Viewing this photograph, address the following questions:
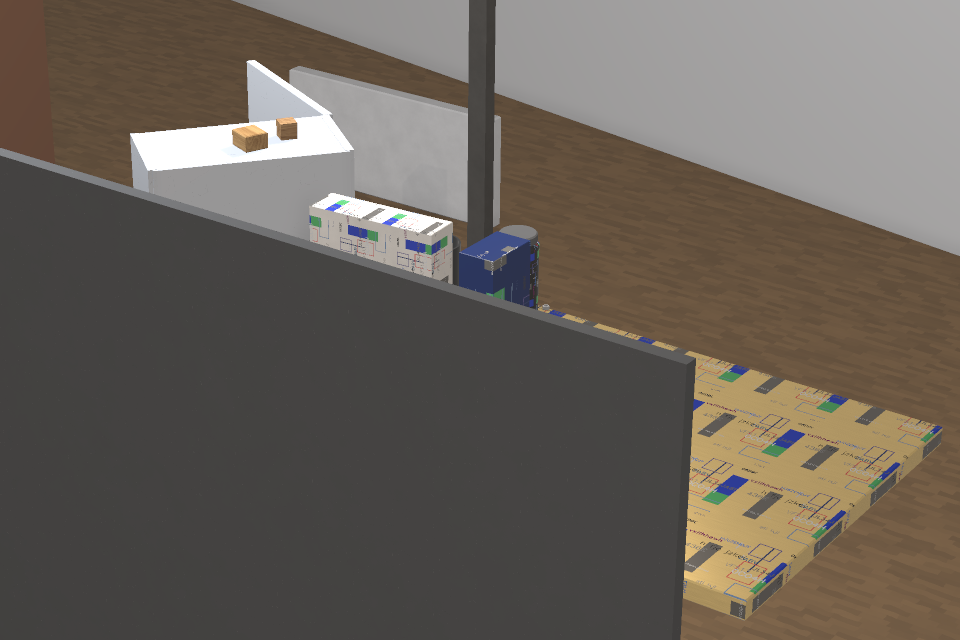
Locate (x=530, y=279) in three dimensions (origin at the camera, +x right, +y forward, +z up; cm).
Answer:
(7.6, 342.3, 6.1)

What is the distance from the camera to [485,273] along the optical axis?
3.285 meters

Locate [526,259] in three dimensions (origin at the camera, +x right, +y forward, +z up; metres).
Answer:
(0.068, 3.346, 0.089)

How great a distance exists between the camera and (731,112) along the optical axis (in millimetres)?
6455

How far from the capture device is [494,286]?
129.50 inches

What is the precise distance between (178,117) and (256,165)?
3.748 meters

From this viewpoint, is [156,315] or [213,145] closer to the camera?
[156,315]

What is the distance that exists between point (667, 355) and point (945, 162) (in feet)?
12.106

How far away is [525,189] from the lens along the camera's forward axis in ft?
21.055

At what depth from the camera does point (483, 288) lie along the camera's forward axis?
3.298 metres

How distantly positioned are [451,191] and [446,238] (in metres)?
3.099

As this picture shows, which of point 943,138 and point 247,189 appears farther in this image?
point 943,138

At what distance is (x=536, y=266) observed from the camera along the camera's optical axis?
3425 mm

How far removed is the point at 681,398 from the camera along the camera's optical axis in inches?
96.35

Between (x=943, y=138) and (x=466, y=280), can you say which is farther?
(x=943, y=138)

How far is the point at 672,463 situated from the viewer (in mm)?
2486

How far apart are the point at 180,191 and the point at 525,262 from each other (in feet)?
1.694

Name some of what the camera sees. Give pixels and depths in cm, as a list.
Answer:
- block [250,138]: 326.1 cm
